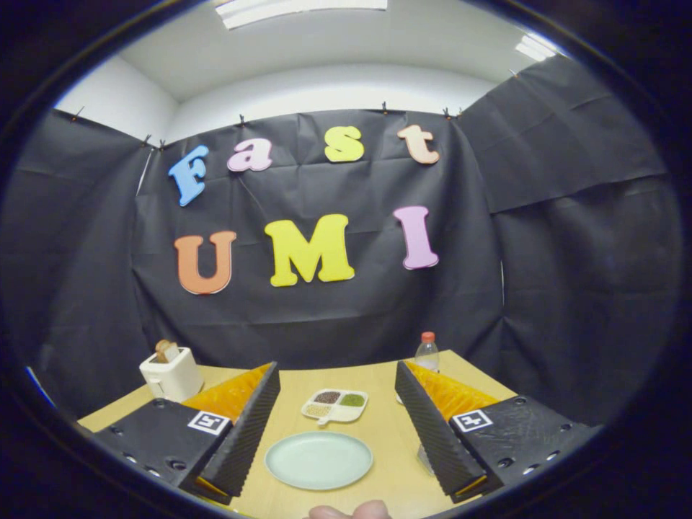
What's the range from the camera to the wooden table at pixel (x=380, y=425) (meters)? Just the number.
0.408
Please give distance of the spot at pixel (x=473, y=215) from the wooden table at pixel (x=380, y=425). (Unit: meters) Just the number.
1.052
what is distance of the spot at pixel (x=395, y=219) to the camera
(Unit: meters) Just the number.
1.006
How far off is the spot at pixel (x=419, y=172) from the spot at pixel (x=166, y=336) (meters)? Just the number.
1.543
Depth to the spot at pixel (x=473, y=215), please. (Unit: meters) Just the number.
0.986
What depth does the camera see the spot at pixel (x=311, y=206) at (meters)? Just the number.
0.962
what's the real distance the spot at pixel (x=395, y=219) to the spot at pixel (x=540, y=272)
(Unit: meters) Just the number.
0.719
